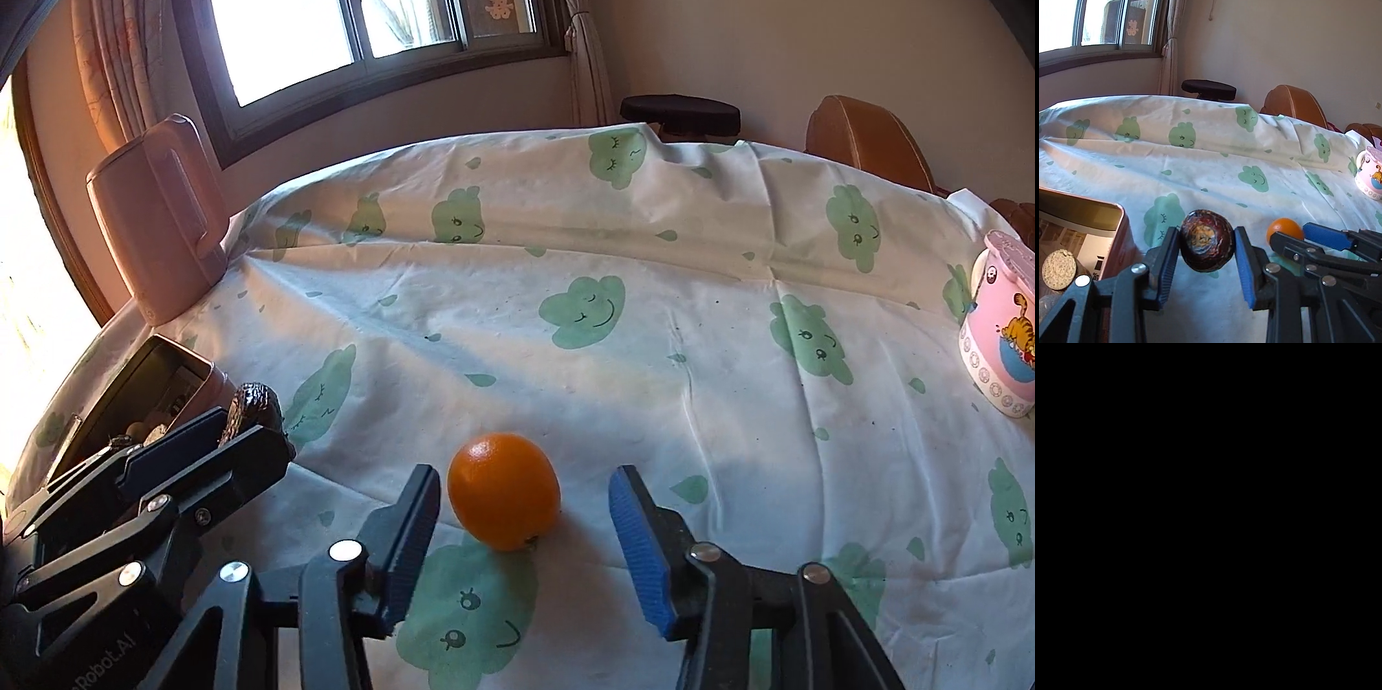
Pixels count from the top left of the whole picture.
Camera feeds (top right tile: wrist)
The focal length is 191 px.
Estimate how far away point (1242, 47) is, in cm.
183.1
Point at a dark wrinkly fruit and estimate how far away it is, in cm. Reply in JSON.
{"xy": [1207, 240], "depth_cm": 11.2}
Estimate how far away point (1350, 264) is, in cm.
8.7
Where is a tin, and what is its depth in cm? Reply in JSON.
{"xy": [1112, 220], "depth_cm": 14.4}
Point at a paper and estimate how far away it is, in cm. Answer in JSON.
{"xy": [1056, 232], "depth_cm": 14.0}
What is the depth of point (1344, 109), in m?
1.88
